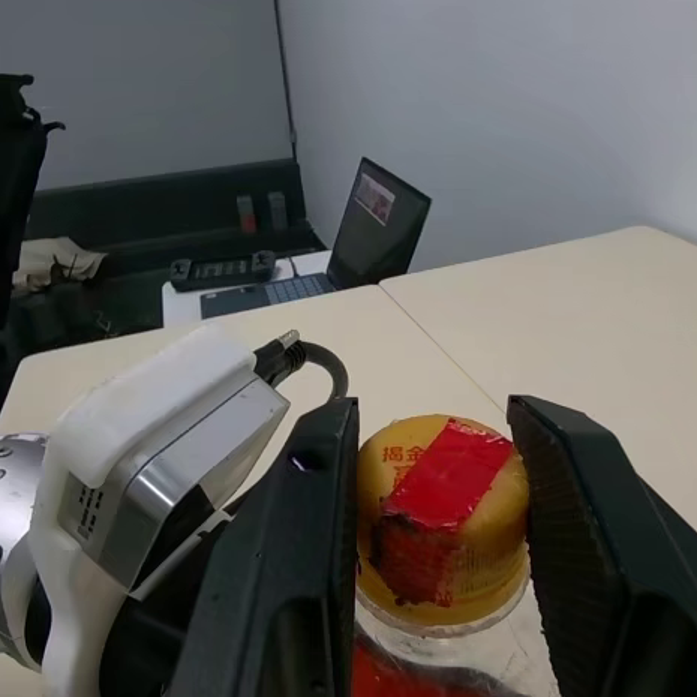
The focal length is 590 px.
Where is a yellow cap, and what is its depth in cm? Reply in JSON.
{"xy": [448, 571], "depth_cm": 8.2}
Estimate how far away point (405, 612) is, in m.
0.09
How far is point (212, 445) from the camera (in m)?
0.11
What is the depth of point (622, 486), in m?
0.07
